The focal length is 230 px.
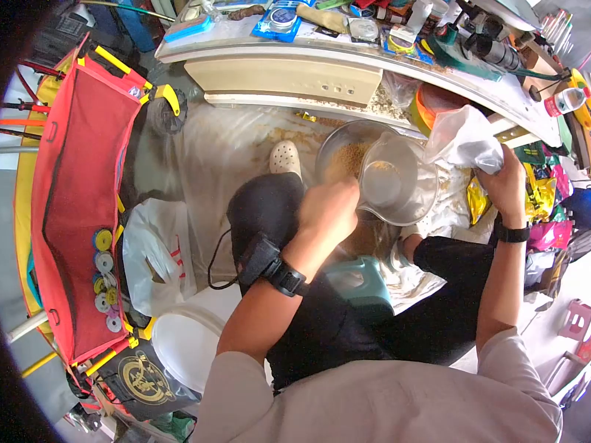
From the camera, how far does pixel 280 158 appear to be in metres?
0.759

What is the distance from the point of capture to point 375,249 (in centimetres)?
79.2

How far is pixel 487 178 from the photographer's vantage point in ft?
0.861

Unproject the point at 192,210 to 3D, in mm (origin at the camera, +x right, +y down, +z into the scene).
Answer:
(-416, -42, 841)

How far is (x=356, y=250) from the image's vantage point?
79.3 cm

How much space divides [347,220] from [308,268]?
9.0 centimetres

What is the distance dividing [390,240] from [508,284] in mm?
559

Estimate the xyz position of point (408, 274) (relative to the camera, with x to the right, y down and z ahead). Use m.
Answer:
(0.428, 0.207, 0.775)

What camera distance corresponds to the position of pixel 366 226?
793 mm

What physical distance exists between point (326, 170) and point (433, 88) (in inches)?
18.12

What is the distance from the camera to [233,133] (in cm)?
81.7

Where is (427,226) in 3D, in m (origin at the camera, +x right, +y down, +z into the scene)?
(0.486, 0.022, 0.739)

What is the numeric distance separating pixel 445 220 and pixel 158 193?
119.7 cm

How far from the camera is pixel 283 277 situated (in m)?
0.293

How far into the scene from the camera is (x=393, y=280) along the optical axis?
79.6 centimetres

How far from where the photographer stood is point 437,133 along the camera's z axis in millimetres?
280
